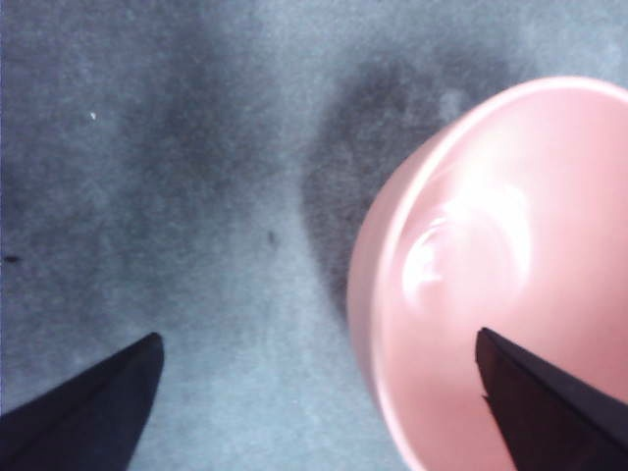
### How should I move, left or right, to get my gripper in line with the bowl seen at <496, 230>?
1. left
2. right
2. right

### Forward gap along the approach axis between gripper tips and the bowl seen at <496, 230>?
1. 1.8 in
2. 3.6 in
1. 1.8 in

